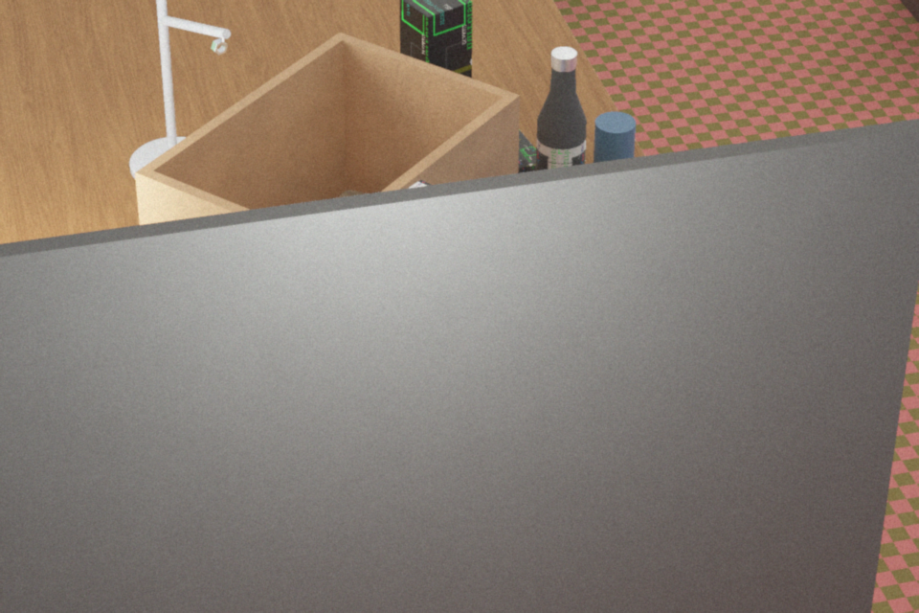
**Give me the range from the camera to the cylinder at x=614, y=137. (Unit: feet)**
9.9 feet

**Does the spot at x=61, y=465 lie farther from the camera than the spot at x=259, y=164? (yes/no)**
No

**Looking at this photo, is the spot at x=353, y=224 farther from the camera than the spot at x=371, y=128? (yes/no)**
No

**From the camera, how far is the spot at x=456, y=49, in feet?**
10.0 feet

**What's the spatial distance between the spot at x=456, y=49 and the cylinder at x=614, y=137, in feet?**
0.8 feet

**Could you estimate how far the spot at x=397, y=394 is from the camera, in feet?**
7.3 feet

